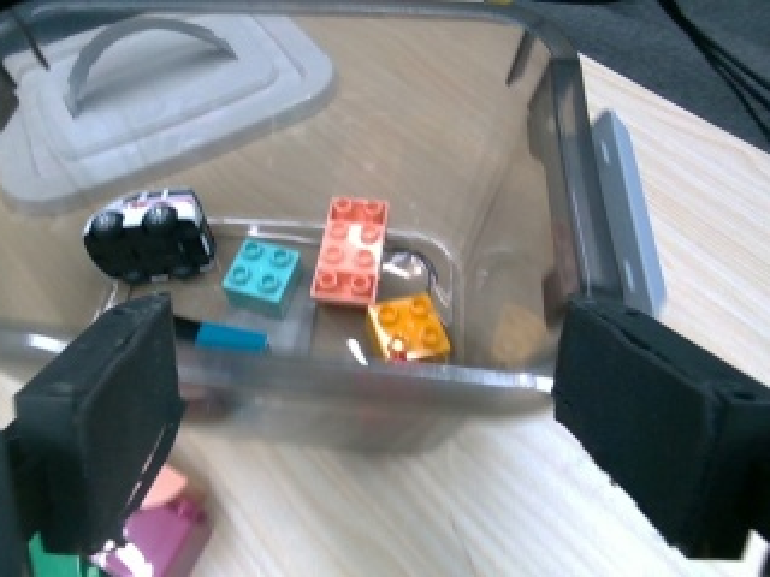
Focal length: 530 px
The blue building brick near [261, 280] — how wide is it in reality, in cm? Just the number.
3.4

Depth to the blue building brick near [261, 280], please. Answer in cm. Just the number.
26.3

